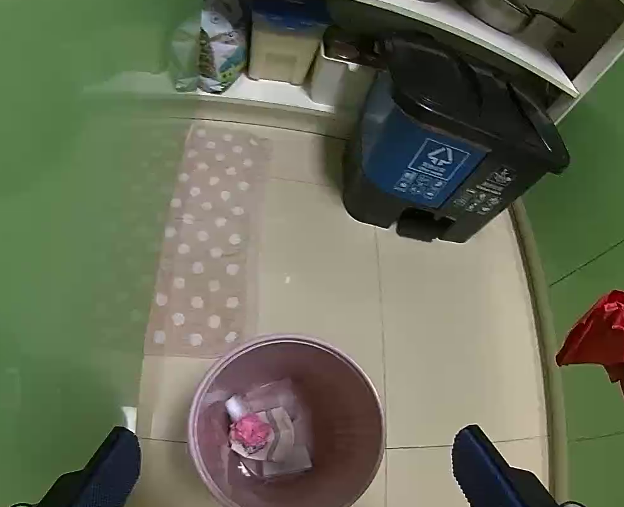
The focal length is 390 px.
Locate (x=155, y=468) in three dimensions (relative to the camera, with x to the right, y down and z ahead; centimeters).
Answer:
(-26.8, 35.4, 54.0)

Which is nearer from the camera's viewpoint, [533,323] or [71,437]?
[71,437]

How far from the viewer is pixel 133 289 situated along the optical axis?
510 mm

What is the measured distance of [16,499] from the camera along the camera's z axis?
0.147 meters

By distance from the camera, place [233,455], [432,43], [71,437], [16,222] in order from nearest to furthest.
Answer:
1. [16,222]
2. [71,437]
3. [233,455]
4. [432,43]

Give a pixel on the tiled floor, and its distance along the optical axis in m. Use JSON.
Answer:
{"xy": [450, 341], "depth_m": 0.806}

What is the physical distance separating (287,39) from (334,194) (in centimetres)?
39.8

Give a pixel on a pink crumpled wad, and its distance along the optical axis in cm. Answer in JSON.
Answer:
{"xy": [253, 434], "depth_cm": 50.8}

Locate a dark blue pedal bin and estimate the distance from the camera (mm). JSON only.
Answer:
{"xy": [444, 153], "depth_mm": 667}

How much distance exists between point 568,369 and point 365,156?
687 millimetres

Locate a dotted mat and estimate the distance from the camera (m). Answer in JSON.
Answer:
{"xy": [207, 240], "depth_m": 0.780}

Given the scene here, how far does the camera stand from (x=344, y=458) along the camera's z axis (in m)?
0.446

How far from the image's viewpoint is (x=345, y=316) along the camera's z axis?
0.772 m

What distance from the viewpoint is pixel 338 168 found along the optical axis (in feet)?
3.181

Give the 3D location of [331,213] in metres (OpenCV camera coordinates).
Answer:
(0.044, -0.093, 0.891)

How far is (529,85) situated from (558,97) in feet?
0.324

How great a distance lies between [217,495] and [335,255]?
58.3cm

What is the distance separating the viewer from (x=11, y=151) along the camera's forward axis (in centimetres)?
15.6

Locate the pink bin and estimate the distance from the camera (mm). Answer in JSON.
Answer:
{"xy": [287, 429], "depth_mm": 529}

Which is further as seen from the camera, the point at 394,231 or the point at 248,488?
the point at 394,231

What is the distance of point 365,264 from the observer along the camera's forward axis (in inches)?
33.30

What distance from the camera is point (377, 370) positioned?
2.395ft
